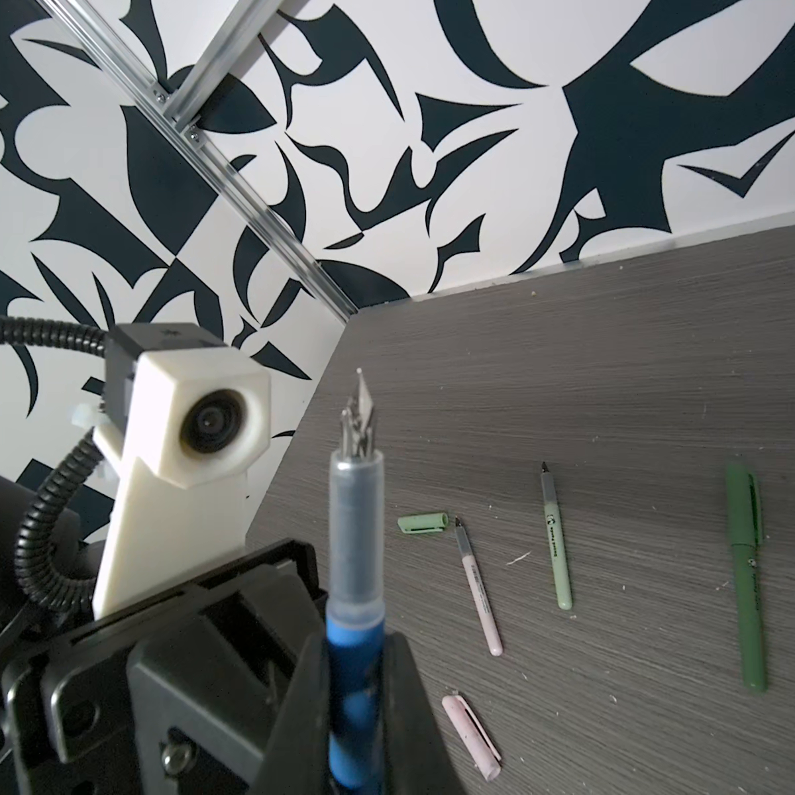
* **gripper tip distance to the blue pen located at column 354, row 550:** 3 cm
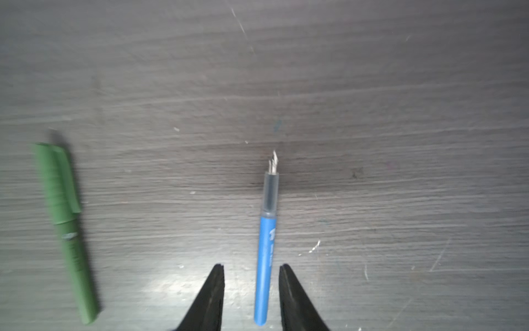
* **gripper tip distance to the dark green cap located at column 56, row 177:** 16 cm
